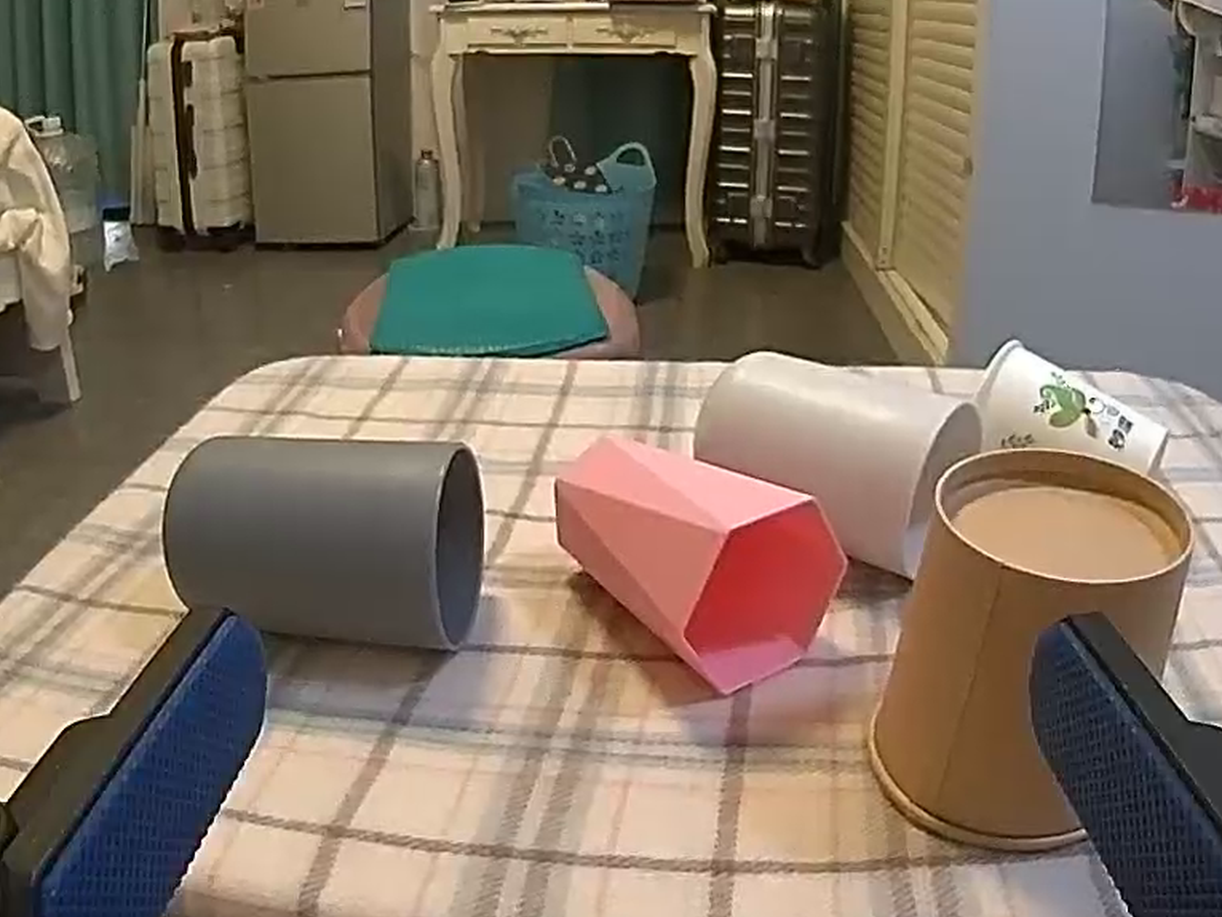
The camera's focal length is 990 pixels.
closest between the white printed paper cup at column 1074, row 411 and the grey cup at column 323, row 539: grey cup
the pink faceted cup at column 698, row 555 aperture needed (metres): 0.059
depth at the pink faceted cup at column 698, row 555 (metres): 0.292
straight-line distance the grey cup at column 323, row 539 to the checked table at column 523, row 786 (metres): 0.099
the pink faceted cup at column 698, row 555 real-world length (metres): 0.105
